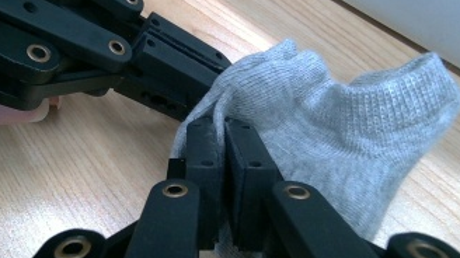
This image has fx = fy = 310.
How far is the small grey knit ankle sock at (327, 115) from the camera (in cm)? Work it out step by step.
Actual size ≈ 5.7 cm
Edges: (225, 71), (421, 155)
Size in the image = sqrt((421 - 225)^2 + (155 - 71)^2) = 213 px
Depth = focal length * actual size / size in the image = 310 * 5.7 / 213 = 8.3 cm
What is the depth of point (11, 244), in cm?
11.2
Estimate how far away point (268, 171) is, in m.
0.071
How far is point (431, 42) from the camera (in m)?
0.137
